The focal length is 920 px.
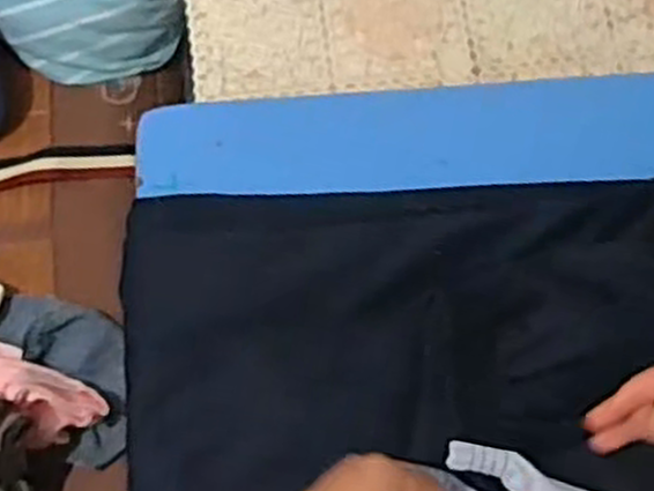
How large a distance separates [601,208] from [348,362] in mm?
205

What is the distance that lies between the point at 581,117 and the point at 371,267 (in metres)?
0.204

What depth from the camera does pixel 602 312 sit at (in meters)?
0.578

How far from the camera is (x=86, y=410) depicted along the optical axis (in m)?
0.919

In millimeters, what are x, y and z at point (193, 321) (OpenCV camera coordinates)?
(-90, 53, 632)

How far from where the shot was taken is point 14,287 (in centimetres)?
101.8

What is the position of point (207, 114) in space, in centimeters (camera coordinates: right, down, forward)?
(-8.5, -9.2, 68.3)

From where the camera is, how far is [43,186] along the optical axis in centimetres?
106.1

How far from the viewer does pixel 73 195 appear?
3.447 ft

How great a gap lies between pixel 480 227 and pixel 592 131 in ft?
0.449

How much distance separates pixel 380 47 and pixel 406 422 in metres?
0.296

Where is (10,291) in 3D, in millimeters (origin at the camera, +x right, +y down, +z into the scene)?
(-333, 51, 1005)

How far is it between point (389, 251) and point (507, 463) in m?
0.164

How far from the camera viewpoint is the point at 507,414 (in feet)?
1.864

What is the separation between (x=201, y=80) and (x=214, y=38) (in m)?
0.034

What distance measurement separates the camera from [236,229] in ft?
2.122

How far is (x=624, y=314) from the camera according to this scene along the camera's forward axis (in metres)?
0.577

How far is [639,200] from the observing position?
2.061ft
